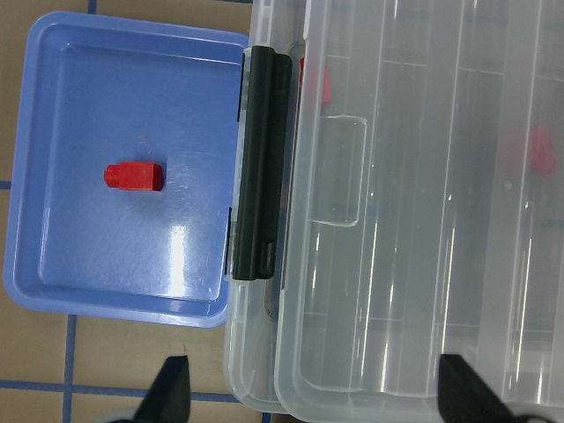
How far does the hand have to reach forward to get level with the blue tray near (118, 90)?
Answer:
approx. 34 cm
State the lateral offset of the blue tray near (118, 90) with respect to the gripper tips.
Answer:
left by 21 cm
